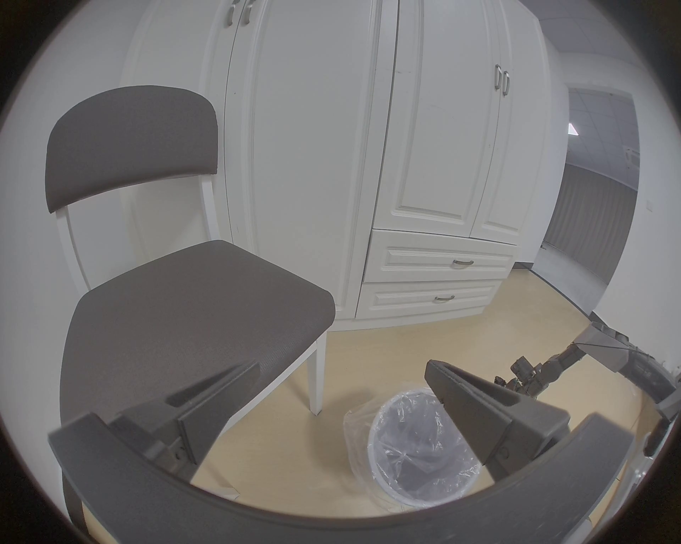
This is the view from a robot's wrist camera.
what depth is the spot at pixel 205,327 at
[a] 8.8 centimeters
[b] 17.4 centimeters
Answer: [b] 17.4 centimeters
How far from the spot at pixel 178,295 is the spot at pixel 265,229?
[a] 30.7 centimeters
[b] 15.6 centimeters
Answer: [a] 30.7 centimeters
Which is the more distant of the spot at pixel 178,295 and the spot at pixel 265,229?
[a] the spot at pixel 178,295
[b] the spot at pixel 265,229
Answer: [b] the spot at pixel 265,229
